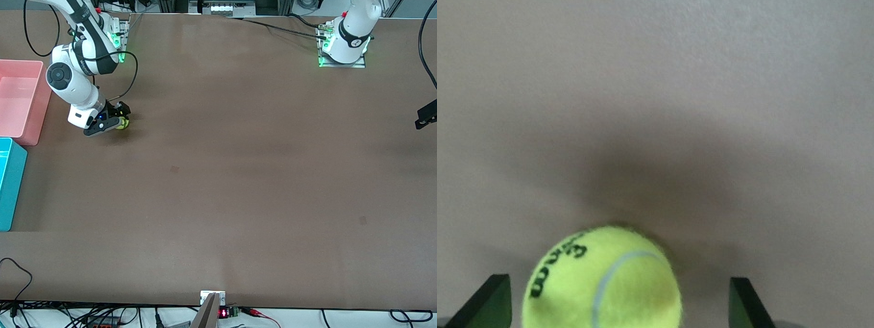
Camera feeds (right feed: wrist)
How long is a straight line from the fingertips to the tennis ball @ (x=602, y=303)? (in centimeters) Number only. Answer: 3.3
